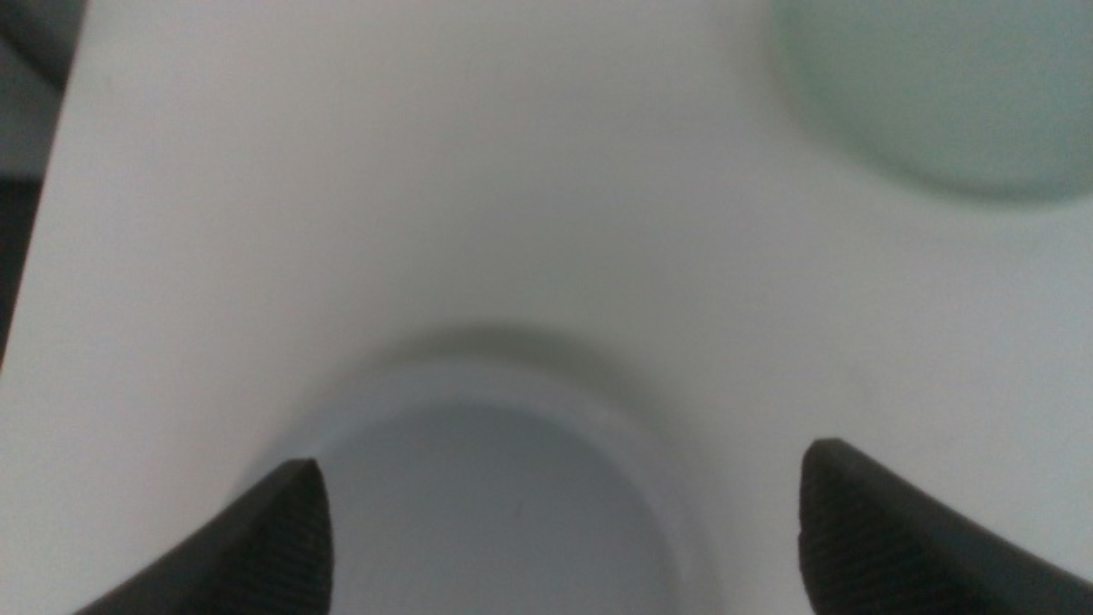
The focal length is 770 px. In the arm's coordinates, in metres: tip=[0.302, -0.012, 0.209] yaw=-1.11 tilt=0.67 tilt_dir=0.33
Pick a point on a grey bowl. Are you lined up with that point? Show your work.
Grey bowl: at (497, 503)
Where the gripper would land, going straight down: (518, 533)
Error right in the picture ≈ -0.008 m
Error up in the picture ≈ 0.012 m
Picture right, in the arm's axes = (cos(yaw), sin(yaw)) = (cos(-1.11), sin(-1.11)) = (0.445, -0.896)
Picture up, in the arm's axes = (-sin(yaw), cos(yaw)) = (0.896, 0.445)
Move = error right × picture right + error up × picture up = -0.008 × (0.445, -0.896) + 0.012 × (0.896, 0.445) = (0.007, 0.013) m
New position = tip + move = (0.302, -0.012) + (0.007, 0.013) = (0.309, 0.001) m
Distance to move = √(0.007² + 0.013²) = 0.015 m
Lined up (within 0.02 m)? 0.015 < 0.02, so yes
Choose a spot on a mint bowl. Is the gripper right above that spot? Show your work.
Mint bowl: at (940, 86)
Where the gripper would land, going straight down: (518, 533)
Error right in the picture ≈ 0.199 m
Error up in the picture ≈ 0.194 m
Picture right, in the arm's axes = (cos(yaw), sin(yaw)) = (cos(-1.11), sin(-1.11)) = (0.445, -0.896)
Picture up, in the arm's axes = (-sin(yaw), cos(yaw)) = (0.896, 0.445)
Move = error right × picture right + error up × picture up = 0.199 × (0.445, -0.896) + 0.194 × (0.896, 0.445) = (0.262, -0.092) m
New position = tip + move = (0.302, -0.012) + (0.262, -0.092) = (0.564, -0.104) m
Distance to move = √(0.262² + (-0.092)²) = 0.278 m
Lined up (within 0.02 m)? 0.278 ≥ 0.02, so no
